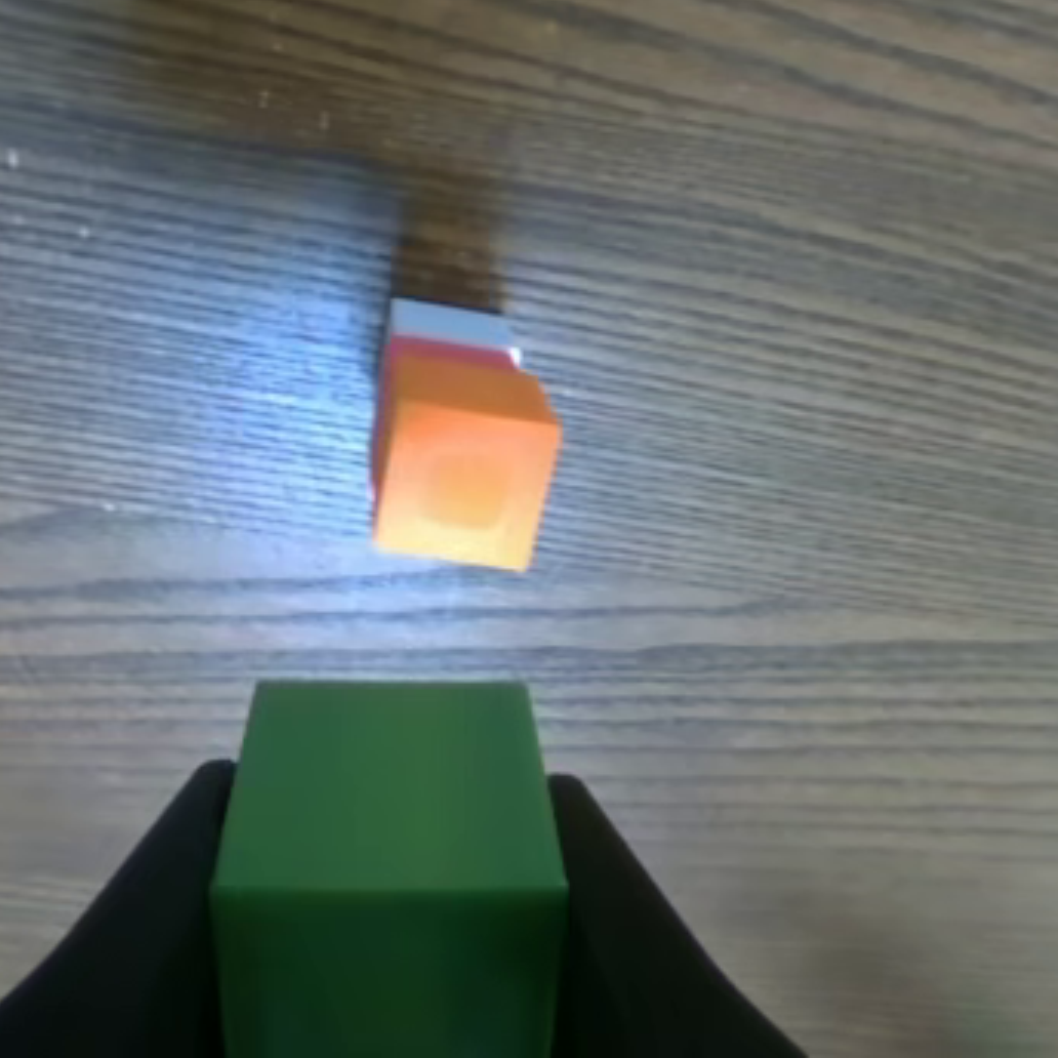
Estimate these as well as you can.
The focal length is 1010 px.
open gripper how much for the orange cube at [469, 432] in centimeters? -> 2.8 cm
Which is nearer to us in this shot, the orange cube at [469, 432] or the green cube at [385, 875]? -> the green cube
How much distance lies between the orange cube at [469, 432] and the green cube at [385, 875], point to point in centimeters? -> 9.2 cm
